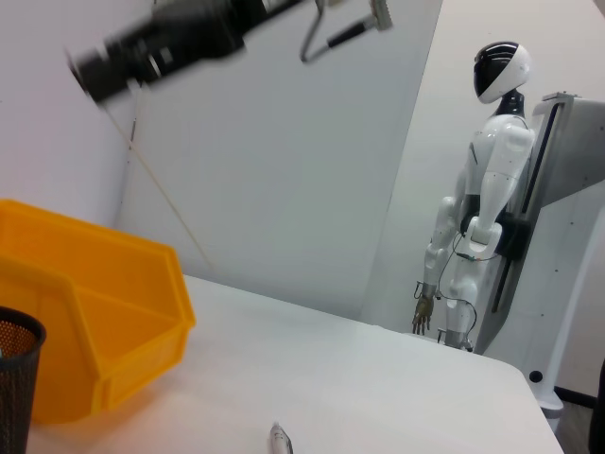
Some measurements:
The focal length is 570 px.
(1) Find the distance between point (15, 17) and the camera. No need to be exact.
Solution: Approx. 54 cm
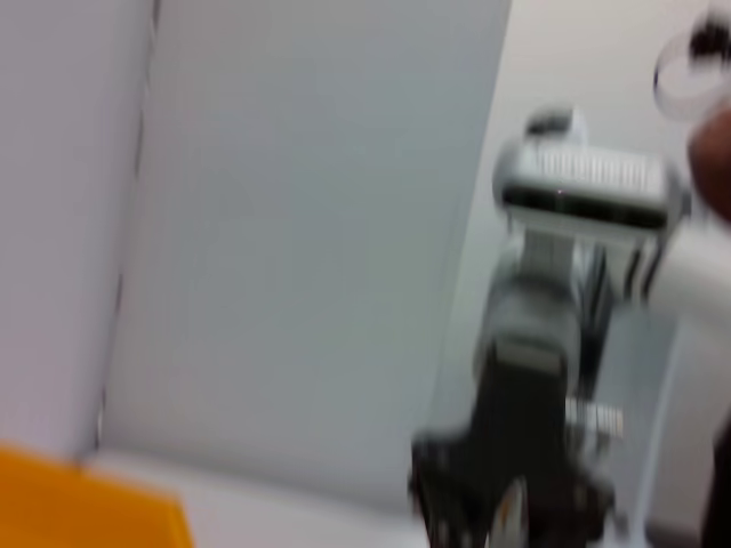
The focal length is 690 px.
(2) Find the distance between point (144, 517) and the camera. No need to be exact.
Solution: Approx. 49 cm
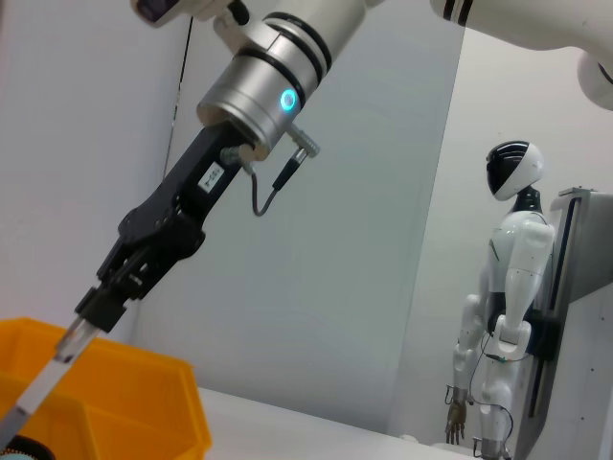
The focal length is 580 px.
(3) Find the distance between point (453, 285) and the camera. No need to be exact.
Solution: Approx. 254 cm
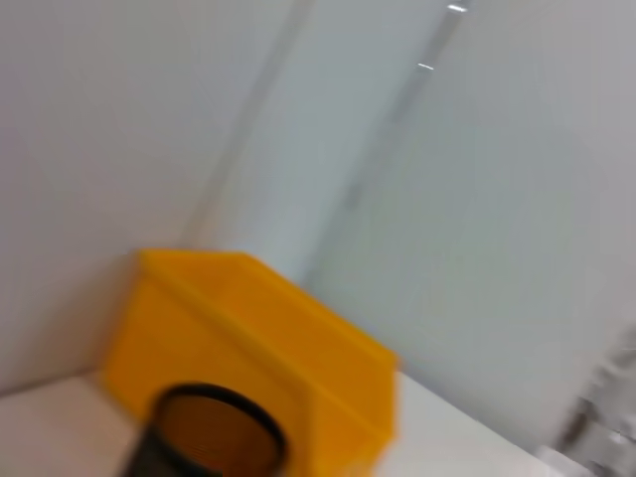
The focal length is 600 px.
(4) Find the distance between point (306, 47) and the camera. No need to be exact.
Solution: Approx. 53 cm
